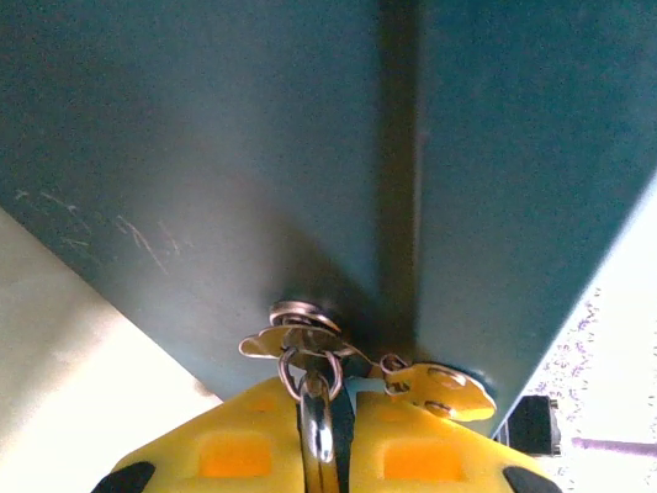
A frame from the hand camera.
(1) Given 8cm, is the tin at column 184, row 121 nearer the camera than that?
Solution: yes
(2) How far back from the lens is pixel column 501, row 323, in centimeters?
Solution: 6.1cm
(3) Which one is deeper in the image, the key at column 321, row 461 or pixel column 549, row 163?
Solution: the key at column 321, row 461
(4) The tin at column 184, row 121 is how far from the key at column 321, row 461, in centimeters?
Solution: 5.0cm
